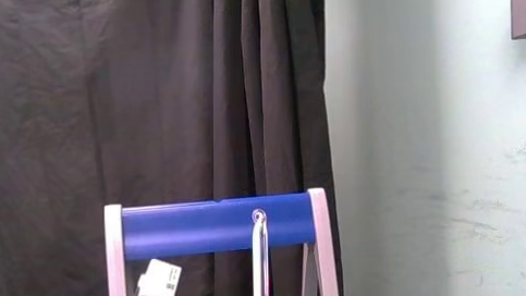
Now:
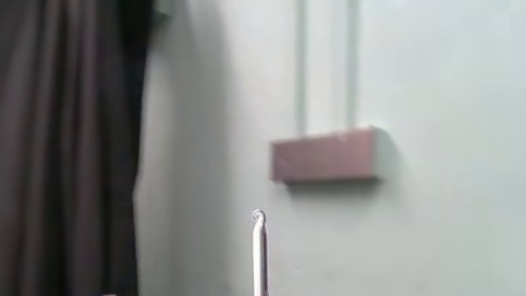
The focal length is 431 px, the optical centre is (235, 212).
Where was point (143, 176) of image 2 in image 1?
[325, 90]
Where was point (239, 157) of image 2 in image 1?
[452, 28]
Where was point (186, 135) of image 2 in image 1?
[376, 25]
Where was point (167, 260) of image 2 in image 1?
[359, 178]
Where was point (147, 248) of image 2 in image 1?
[335, 169]
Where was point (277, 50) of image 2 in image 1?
out of view
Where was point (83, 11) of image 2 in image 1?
out of view
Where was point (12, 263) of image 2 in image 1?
[204, 185]
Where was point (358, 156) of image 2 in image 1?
out of view
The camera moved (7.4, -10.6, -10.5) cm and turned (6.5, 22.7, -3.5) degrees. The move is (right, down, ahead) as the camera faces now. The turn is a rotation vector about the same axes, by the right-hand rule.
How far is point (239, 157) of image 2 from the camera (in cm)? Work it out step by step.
Match in image 1: (452, 28)
Lens distortion: small
Corrected for the turn = (452, 28) rotated by (-6.5, -22.7, 3.5) degrees = (269, 106)
Disparity in y = 106 − 157 = -51 px
Pixels from centre = 106 − 212 = -106 px
Depth = (focal length × move down − pixels from centre × move ahead) / disparity = (431 × (-10.6) − (-106) × (-10.5)) / (-51) = (-4568.6 − 1113) / (-51) = -5681.6 / (-51) = 111.4 cm
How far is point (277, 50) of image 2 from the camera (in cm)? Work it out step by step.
Match in image 1: out of view, so can't triangulate
Depth by eye ≈ 97.4 cm
